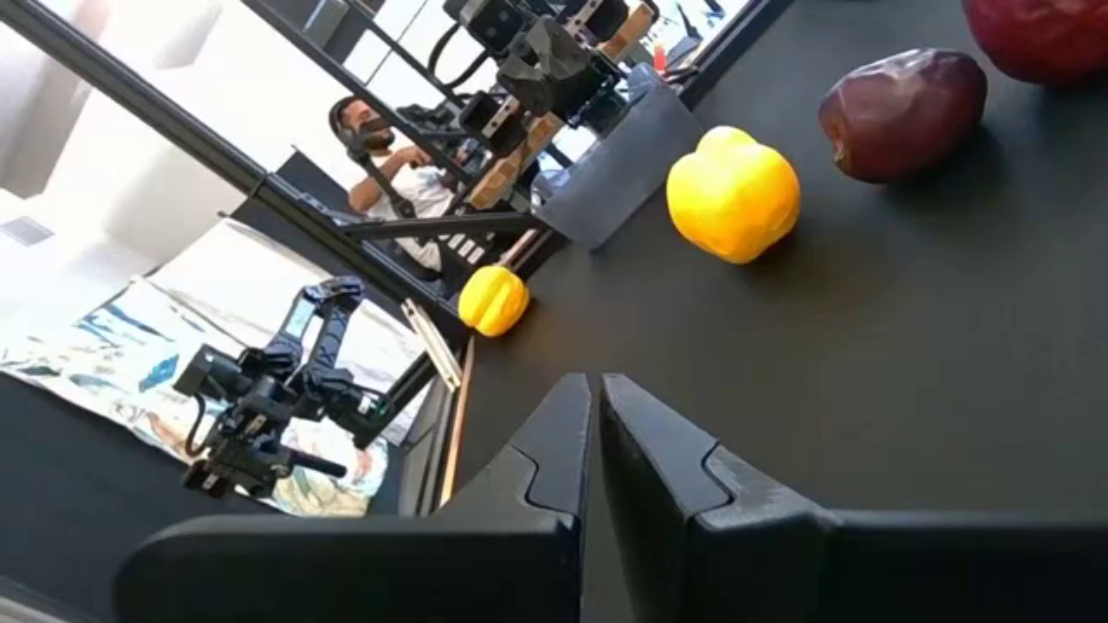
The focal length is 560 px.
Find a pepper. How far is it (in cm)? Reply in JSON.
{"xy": [734, 192], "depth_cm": 33.8}
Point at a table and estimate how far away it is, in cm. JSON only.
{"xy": [831, 381], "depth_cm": 26.1}
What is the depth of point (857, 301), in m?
0.28
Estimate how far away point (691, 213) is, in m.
0.36
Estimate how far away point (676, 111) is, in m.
0.58
